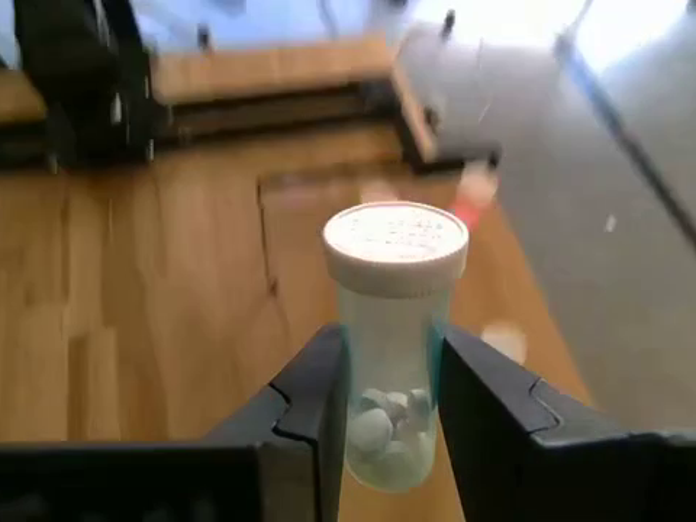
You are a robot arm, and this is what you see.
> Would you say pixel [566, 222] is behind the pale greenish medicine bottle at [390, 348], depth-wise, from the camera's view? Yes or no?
yes
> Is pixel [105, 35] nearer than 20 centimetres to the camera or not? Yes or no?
no
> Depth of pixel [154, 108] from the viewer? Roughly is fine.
about 58 centimetres
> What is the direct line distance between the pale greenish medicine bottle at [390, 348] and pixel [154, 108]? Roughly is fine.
about 58 centimetres
